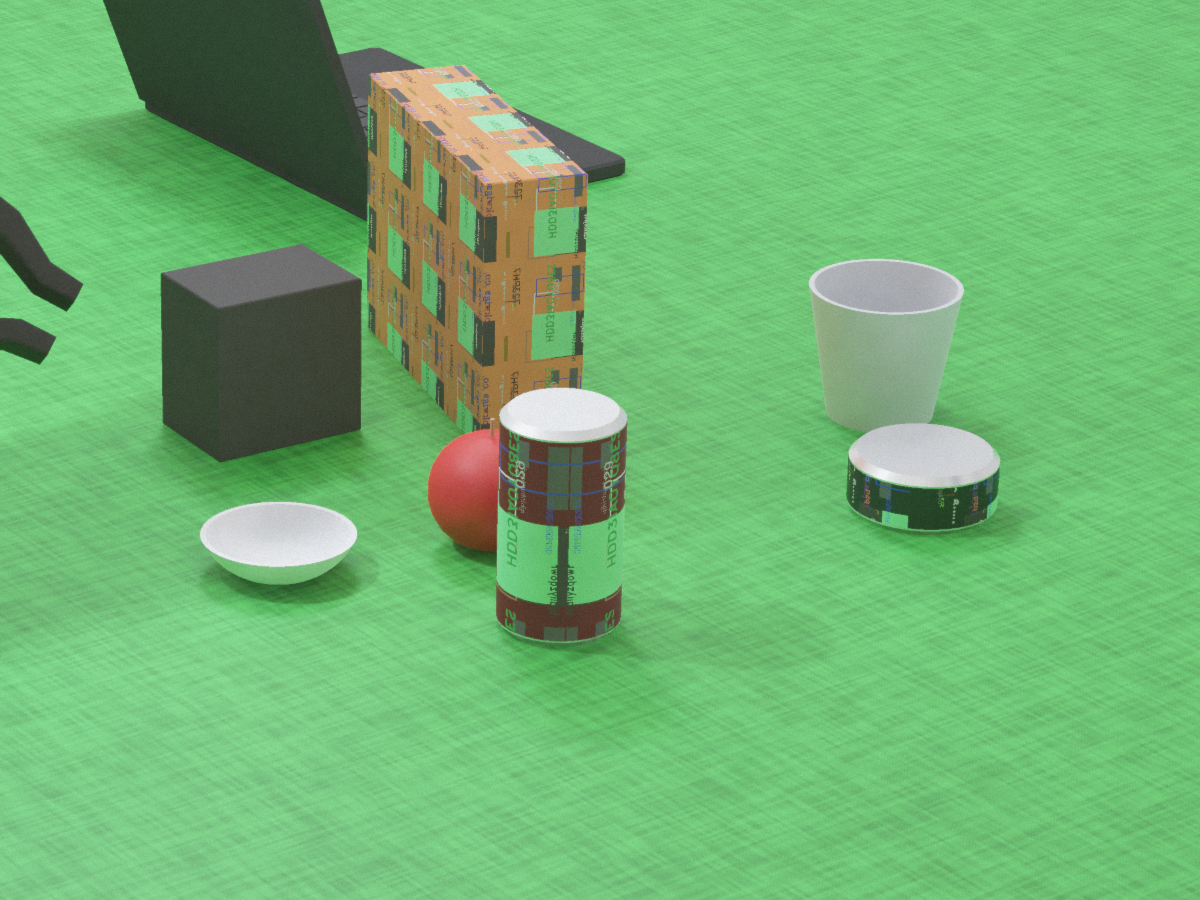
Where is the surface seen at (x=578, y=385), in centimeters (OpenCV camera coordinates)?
(-1.2, -3.7, 242.4)

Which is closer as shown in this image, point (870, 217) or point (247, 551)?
point (247, 551)

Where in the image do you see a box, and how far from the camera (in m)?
[261, 351], 2.383 m

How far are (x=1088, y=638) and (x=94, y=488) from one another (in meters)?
0.566

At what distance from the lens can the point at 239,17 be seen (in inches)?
108.25

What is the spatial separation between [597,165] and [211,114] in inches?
10.59

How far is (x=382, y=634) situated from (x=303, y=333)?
26.7 cm

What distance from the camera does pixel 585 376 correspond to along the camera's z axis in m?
2.529

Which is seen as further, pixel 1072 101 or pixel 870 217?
pixel 1072 101

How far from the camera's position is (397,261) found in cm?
252.0

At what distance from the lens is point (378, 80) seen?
2.517 metres

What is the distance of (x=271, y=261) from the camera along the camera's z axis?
2.427 m

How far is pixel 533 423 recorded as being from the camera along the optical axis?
2144 mm

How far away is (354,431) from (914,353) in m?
0.329

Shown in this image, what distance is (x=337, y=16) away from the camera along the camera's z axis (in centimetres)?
318.2

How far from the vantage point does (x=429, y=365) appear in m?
2.486

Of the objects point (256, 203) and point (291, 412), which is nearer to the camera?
point (291, 412)

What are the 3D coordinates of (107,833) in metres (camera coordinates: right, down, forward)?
(-0.233, 0.182, 1.985)
